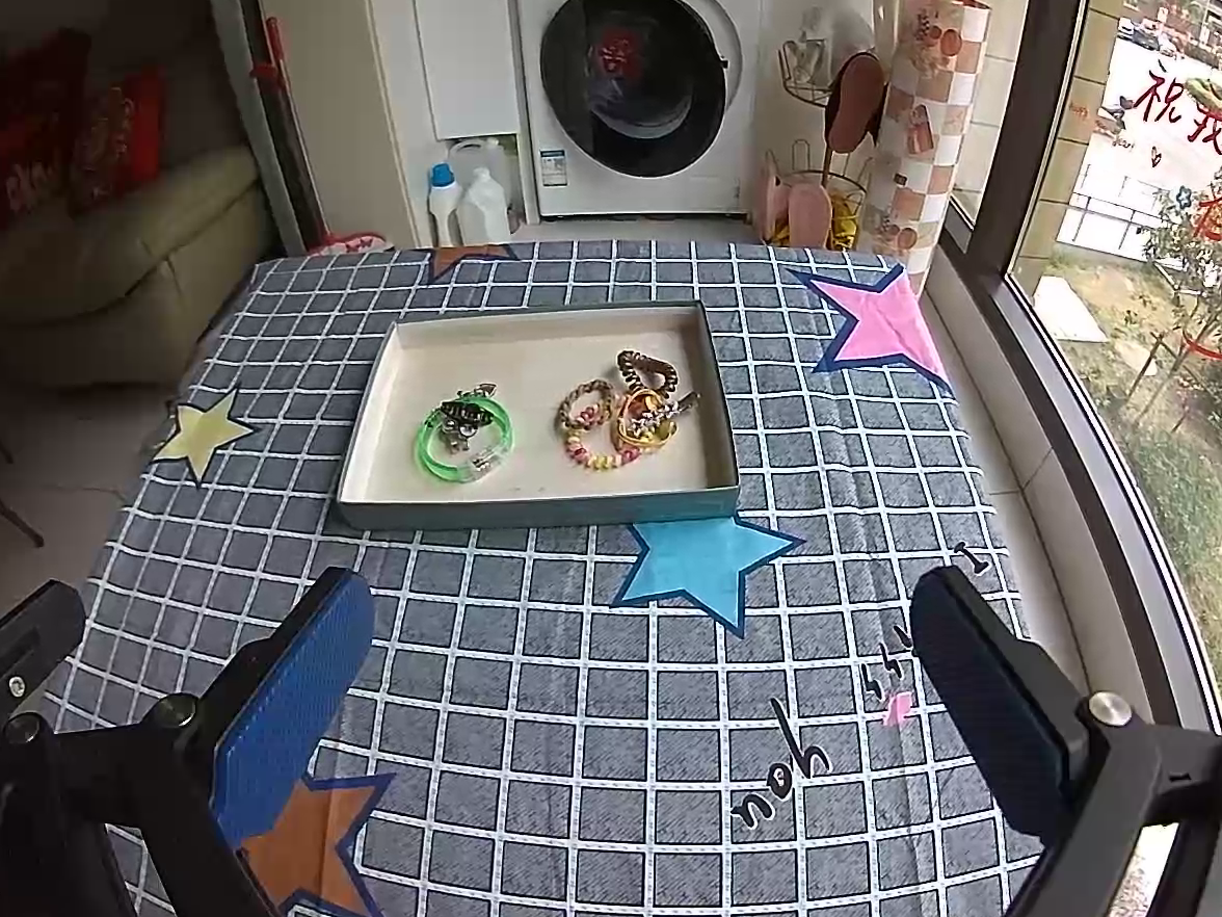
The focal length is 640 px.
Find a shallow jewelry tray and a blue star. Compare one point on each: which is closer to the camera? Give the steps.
Shallow jewelry tray: pixel (532, 355), depth ≈ 57.4 cm
Blue star: pixel (699, 561), depth ≈ 42.8 cm
Compare the depths: 42.8 < 57.4
Closer to the camera: blue star
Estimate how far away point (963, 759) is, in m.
0.313
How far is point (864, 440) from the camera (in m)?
0.498
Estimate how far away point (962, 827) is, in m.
0.282
